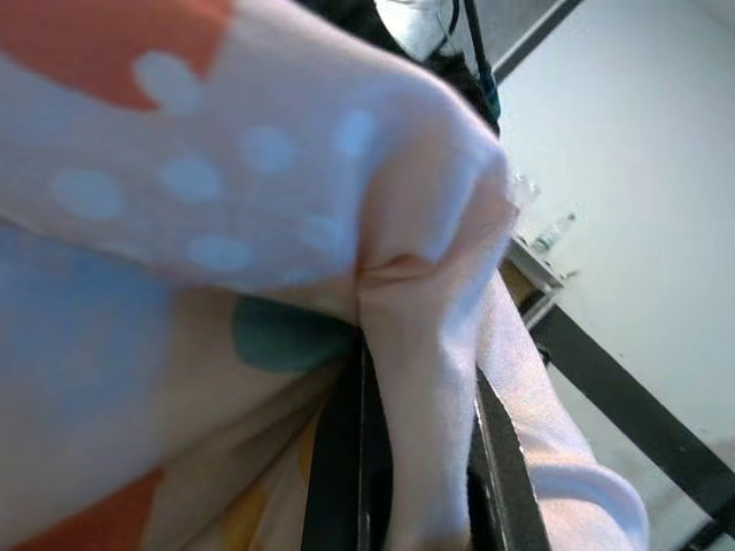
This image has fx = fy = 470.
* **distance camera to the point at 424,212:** 66 mm
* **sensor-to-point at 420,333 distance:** 66 mm
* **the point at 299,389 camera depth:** 87 mm
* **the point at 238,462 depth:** 88 mm
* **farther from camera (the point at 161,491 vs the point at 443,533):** The point at 161,491
